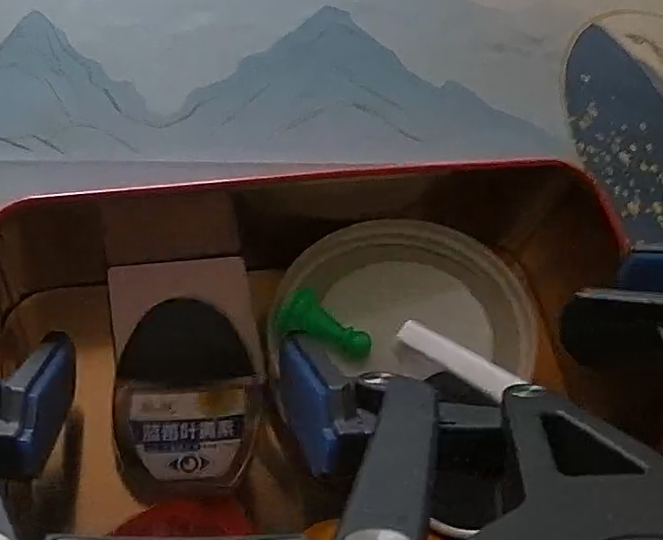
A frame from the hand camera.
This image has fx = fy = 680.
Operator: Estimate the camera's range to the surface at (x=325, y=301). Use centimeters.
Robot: The depth is 19.5 centimetres.
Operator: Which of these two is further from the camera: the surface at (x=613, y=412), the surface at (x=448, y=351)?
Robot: The surface at (x=613, y=412) lies farther out.
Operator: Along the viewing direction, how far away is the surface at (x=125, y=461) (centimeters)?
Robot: Roughly 17.4 centimetres from the viewpoint.
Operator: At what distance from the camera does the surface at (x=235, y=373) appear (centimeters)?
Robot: It's roughly 17.0 centimetres from the lens.
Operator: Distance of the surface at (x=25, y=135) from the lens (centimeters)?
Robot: 23.0 centimetres.
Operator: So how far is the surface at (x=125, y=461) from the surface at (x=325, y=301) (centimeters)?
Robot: ~7.1 centimetres
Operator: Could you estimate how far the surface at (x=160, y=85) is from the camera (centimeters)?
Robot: 25.6 centimetres or so.
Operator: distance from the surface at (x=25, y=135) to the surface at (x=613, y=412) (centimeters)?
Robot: About 22.6 centimetres.
